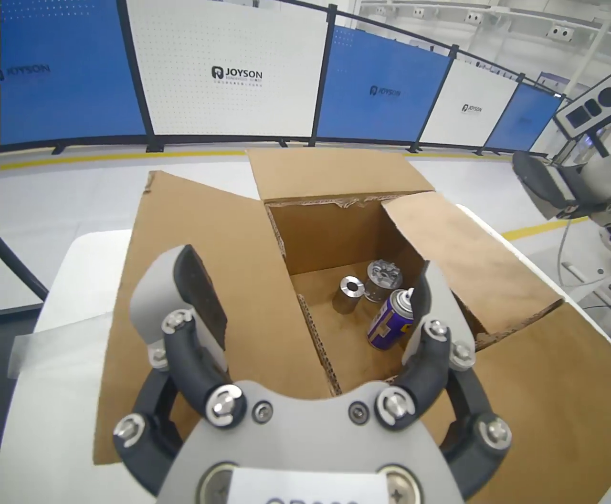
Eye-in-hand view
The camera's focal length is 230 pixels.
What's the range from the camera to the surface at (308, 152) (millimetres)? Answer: around 374 mm
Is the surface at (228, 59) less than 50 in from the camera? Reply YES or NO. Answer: NO
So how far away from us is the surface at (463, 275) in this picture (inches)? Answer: around 10.5 in
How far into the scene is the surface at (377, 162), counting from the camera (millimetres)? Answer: around 399 mm
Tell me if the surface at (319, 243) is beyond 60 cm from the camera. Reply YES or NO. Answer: NO
